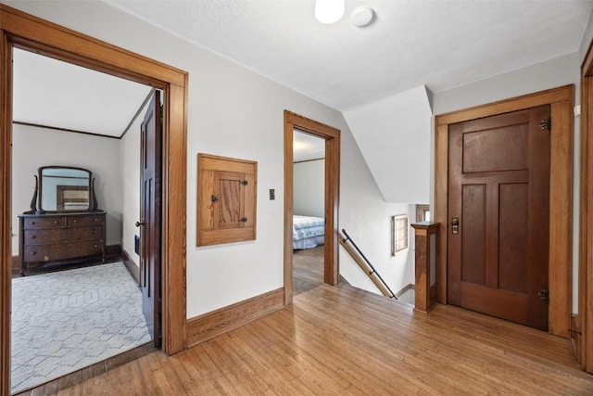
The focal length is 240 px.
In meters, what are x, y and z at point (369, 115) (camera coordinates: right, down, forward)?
(0.97, -1.10, 3.27)

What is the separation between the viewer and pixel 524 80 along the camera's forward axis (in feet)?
7.53

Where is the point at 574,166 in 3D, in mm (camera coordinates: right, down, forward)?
(2299, -260, 2020)

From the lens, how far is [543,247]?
2205 mm

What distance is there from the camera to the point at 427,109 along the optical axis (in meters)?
2.82

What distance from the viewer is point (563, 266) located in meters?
2.09

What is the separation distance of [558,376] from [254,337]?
218 cm

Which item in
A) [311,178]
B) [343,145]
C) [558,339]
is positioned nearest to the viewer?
[558,339]

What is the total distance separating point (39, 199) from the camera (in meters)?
4.20

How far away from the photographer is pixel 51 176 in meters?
4.32

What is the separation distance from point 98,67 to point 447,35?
2482 millimetres

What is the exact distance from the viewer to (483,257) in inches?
99.8

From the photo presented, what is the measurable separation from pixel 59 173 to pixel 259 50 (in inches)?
184

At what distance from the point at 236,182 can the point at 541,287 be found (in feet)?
9.62

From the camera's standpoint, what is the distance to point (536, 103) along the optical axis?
223 centimetres

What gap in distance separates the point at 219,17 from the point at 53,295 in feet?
12.4

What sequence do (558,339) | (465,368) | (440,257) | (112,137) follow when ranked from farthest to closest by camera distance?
(112,137) > (440,257) > (558,339) > (465,368)

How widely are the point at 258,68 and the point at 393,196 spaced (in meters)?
3.01

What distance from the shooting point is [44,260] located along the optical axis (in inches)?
157

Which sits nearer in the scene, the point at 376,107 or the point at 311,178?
the point at 376,107

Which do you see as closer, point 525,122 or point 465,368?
point 465,368

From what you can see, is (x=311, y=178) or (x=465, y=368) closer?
(x=465, y=368)

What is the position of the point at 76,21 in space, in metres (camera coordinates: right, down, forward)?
(-1.33, -1.06, 1.47)
